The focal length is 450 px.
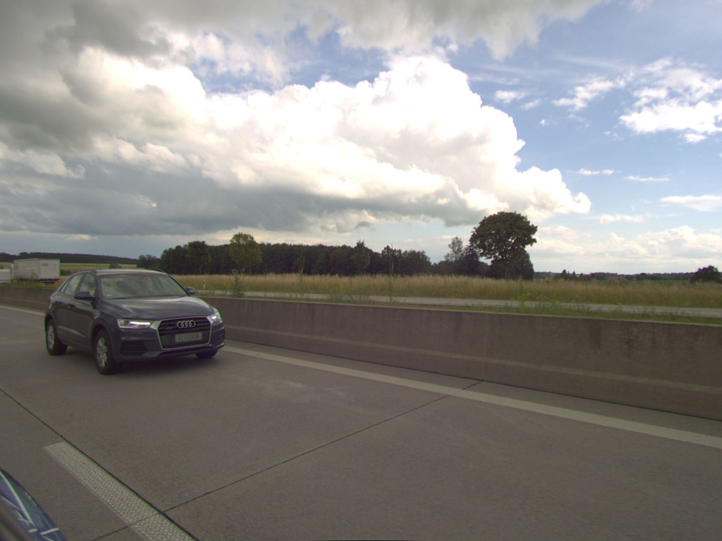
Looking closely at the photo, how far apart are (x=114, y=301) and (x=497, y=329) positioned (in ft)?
25.5

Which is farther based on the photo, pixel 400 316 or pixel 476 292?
pixel 476 292

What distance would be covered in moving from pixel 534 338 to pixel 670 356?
1445mm

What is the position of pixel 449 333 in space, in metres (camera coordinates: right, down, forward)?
(1.29, 0.89, 6.50)

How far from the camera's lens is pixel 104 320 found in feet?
30.2

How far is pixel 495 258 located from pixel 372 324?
107 feet

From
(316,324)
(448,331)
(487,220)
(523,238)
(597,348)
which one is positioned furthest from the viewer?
(487,220)

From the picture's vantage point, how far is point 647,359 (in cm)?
487

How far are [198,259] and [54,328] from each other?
222 feet

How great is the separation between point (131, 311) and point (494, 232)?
32.1m

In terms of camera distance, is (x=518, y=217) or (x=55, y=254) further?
(x=55, y=254)

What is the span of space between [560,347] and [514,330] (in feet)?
2.04

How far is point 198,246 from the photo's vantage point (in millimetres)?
73810

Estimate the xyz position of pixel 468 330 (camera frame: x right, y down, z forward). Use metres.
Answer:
(1.51, 0.82, 6.28)

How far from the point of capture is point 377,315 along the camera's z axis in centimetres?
744

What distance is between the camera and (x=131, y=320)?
949cm

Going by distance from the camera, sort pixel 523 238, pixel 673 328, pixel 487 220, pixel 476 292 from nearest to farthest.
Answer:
pixel 673 328 → pixel 476 292 → pixel 523 238 → pixel 487 220

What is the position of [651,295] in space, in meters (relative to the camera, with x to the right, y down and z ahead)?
(15.92, 1.36, 24.33)

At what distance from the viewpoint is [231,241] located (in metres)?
64.8

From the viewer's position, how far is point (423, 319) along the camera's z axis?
6866 millimetres

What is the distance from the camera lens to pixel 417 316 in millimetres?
6927

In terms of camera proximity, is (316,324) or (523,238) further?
(523,238)

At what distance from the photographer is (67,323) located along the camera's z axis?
8.86m
